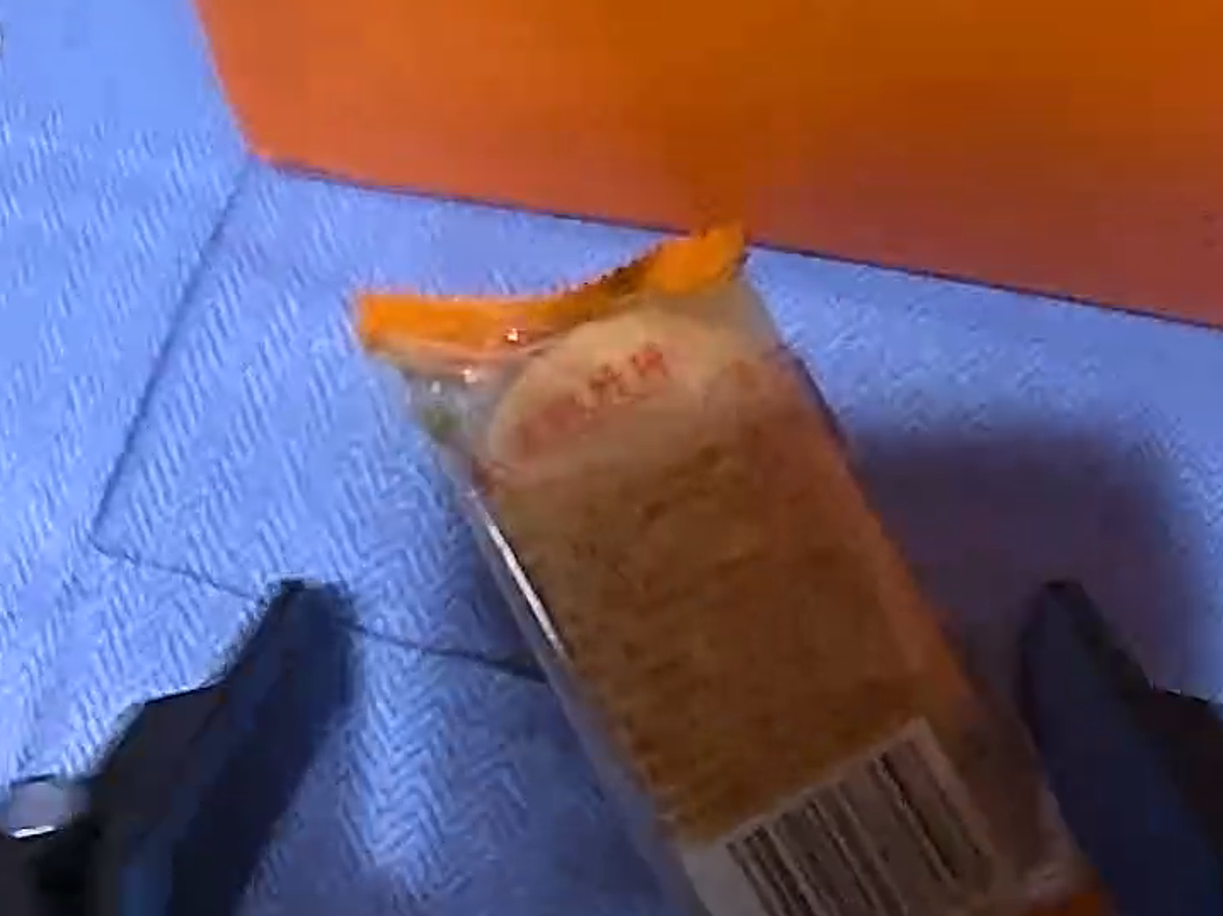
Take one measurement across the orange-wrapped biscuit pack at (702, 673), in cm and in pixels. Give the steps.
Real span ≈ 3.8 cm
Opposite edges: (582, 733), (907, 572)
Apparent span = √((907 − 582)² + (733 − 572)²) = 363 px
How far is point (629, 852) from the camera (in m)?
0.114
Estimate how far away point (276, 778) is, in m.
0.093
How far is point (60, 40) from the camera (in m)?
0.154
